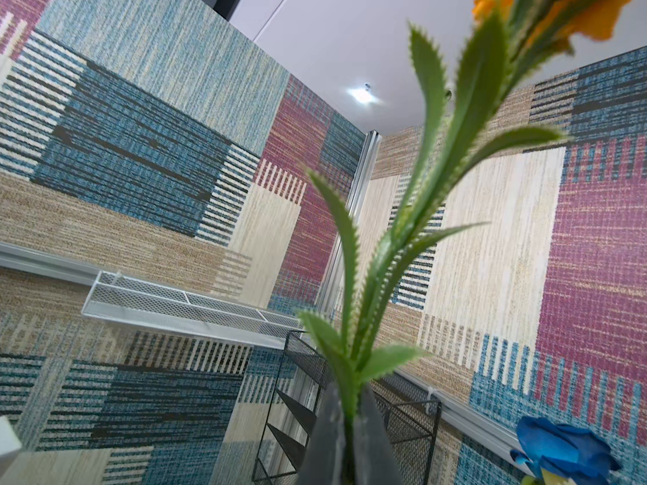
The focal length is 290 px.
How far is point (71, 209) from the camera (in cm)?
50.2
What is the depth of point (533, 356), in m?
0.428
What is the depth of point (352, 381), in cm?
7.8
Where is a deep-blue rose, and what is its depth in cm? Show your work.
Pixel: (565, 449)
Endpoints: (562, 476), (579, 428)
Span in pixels = √((579 − 562)² + (476 − 428)²) = 51 px
Physical span ≈ 3.6 cm
Distance from the camera = focal length × physical span ÷ span in pixels = 290 × 3.6 ÷ 51 = 20.5 cm
